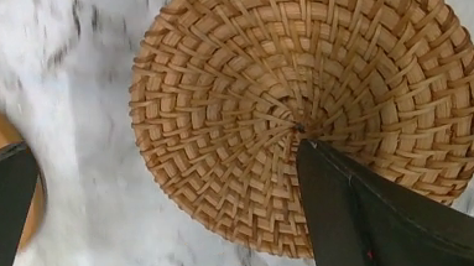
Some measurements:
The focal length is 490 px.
Input: Is my end effector aligned on the woven coaster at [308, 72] inside 0.02 metres? Return a boolean.
Output: false
Input: How far past the fingertips, in the pointing direction, is the woven coaster? Use a full sentence.
Output: Along the tool axis, the woven coaster sits beyond the tool tip by 0.014 metres.
